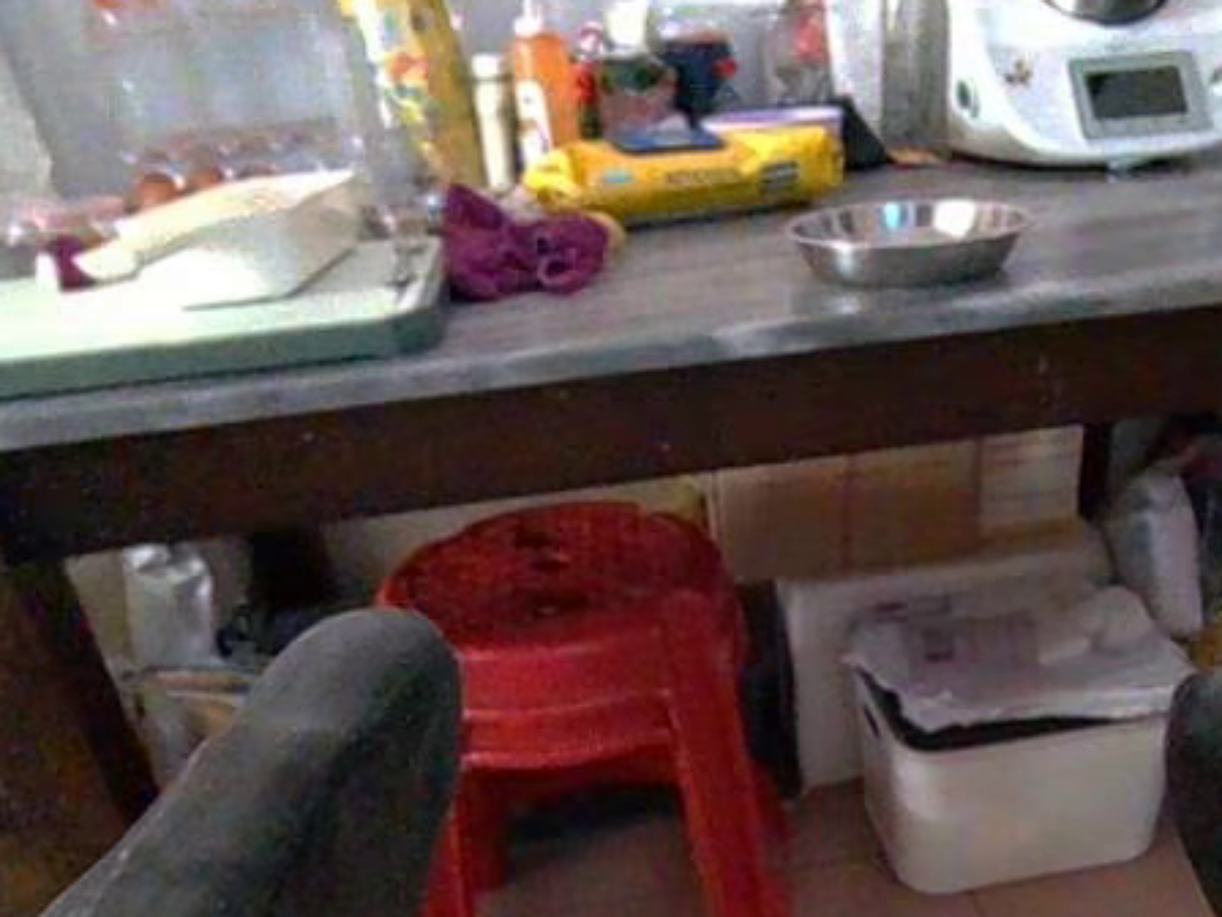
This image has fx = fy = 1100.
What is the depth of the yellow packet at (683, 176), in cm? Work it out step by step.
Actual size ≈ 25.9 cm
Opposite edges: (527, 189), (840, 164)
Size in pixels = sqrt((840 - 527)^2 + (189 - 164)^2) = 314 px
Distance from the camera = focal length * actual size / size in pixels = 1100 * 25.9 / 314 = 90.7 cm
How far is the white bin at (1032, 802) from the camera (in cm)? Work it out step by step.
Actual size ≈ 31.6 cm
Opposite edges: (867, 782), (1156, 818)
Size in pixels = sqrt((1156 - 867)^2 + (818 - 782)^2) = 291 px
Distance from the camera = focal length * actual size / size in pixels = 1100 * 31.6 / 291 = 119.5 cm
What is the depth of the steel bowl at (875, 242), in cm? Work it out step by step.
Actual size ≈ 12.8 cm
Opposite edges: (797, 242), (1013, 242)
Size in pixels = 1013 - 797 = 216 px
Distance from the camera = focal length * actual size / size in pixels = 1100 * 12.8 / 216 = 65.2 cm
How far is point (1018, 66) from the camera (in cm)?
98.1
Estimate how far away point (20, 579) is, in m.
0.65
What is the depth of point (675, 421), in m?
0.65
